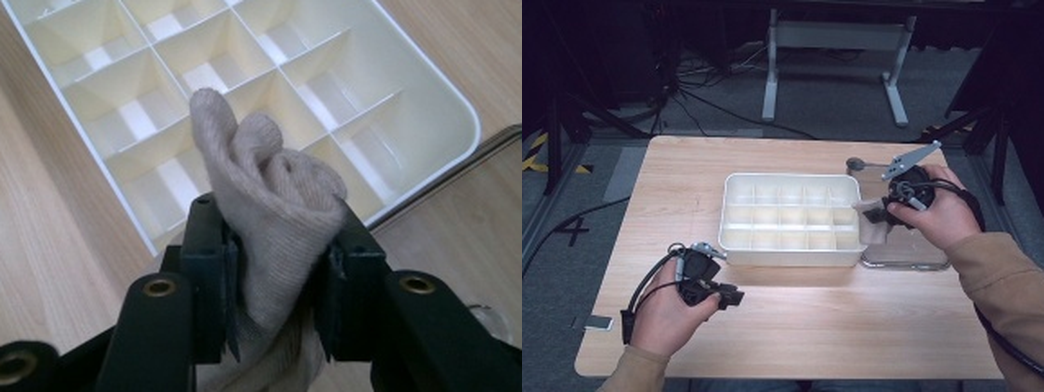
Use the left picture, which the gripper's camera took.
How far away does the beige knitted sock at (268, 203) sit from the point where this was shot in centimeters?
about 7.9 centimetres
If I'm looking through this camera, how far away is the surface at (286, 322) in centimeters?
about 9.0 centimetres
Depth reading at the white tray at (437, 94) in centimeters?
about 24.8 centimetres
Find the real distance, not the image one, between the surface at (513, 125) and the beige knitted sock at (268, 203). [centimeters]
about 32.4 centimetres
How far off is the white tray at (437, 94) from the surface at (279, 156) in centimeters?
about 19.5 centimetres
